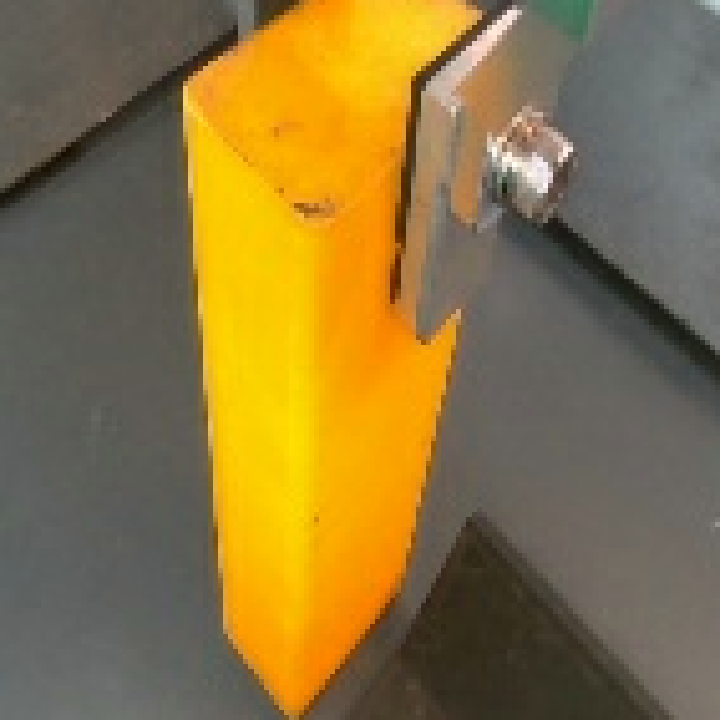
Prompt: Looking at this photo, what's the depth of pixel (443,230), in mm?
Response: Roughly 136 mm from the viewpoint.

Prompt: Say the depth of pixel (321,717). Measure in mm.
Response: 232 mm, roughly.

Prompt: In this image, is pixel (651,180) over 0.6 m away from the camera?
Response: nope

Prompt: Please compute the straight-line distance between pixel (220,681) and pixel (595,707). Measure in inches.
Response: About 4.2 in, straight-line.

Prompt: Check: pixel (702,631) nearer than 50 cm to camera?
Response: yep

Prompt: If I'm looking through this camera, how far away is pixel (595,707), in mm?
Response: Around 210 mm.

